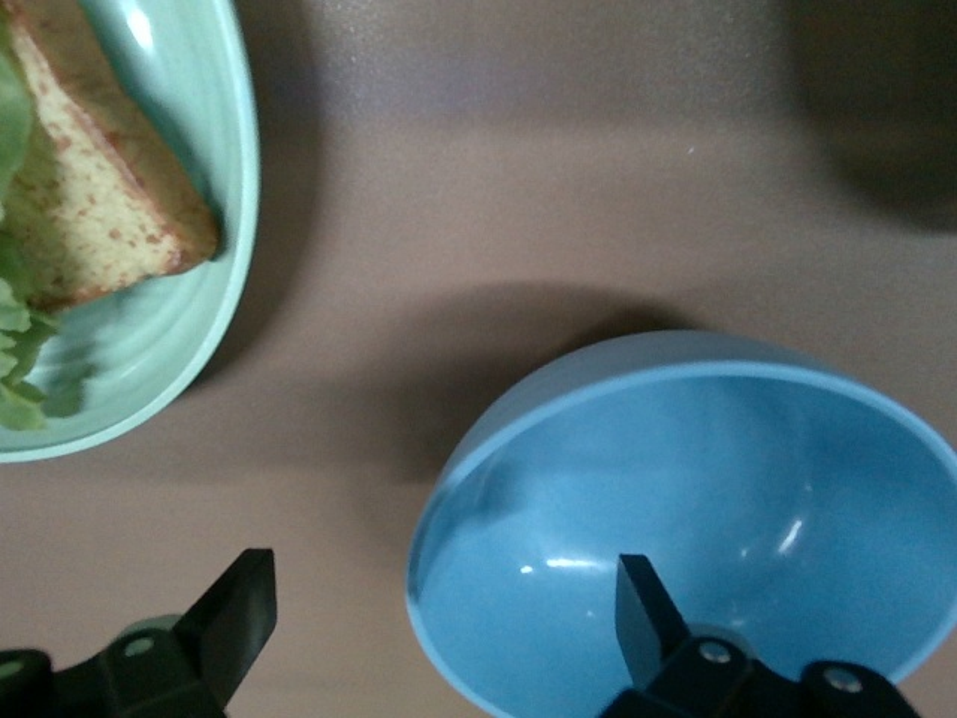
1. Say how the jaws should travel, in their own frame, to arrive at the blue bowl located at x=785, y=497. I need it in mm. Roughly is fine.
101 millimeters right, 22 millimeters up, 11 millimeters forward
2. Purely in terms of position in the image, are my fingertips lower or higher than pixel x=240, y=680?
Higher
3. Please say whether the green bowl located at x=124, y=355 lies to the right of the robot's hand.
Nope
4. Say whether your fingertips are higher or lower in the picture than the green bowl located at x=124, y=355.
Lower
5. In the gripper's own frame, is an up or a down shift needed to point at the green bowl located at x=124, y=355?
Up
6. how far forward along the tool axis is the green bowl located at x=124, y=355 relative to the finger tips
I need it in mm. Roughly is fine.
9 millimeters
